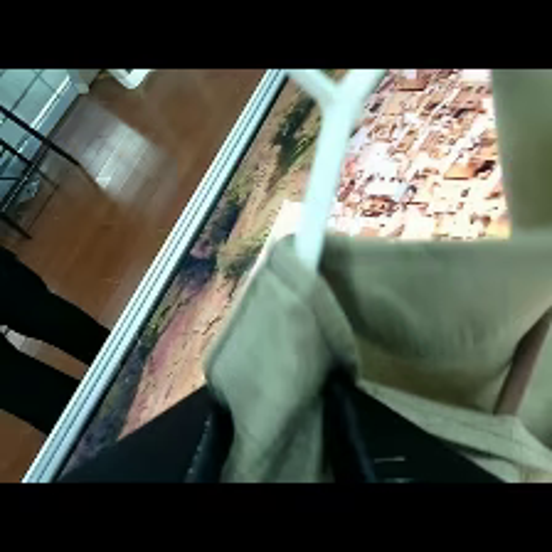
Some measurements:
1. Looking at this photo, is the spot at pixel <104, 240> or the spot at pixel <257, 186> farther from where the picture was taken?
The spot at pixel <104, 240>.
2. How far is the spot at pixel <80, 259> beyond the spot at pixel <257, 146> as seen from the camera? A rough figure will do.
About 166 centimetres.
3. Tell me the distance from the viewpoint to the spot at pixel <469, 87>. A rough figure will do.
About 90 centimetres.
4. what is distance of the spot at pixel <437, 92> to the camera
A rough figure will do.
About 93 centimetres.
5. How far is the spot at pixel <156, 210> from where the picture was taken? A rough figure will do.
About 267 centimetres.
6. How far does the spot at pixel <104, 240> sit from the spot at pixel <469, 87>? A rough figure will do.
About 215 centimetres.
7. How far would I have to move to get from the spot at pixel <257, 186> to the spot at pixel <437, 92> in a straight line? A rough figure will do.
About 34 centimetres.
